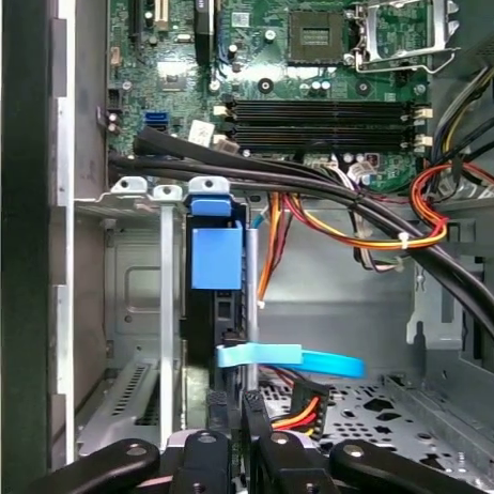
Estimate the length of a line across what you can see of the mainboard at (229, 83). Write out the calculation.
Actual size ~ 24.1 cm
Endpoints: (110, 81), (427, 87)
Apparent size = sqrt((427 - 110)**2 + (87 - 81)**2) = 317 px
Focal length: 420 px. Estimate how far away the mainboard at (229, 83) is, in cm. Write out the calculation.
Distance from the camera = focal length * actual size / apparent size = 420 * 24.1 / 317 = 31.9 cm
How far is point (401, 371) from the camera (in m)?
0.338
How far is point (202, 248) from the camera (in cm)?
18.0
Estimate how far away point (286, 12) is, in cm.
32.1
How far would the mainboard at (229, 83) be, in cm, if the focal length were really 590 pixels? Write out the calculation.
Distance from the camera = focal length * actual size / apparent size = 590 * 24.1 / 317 = 44.9 cm
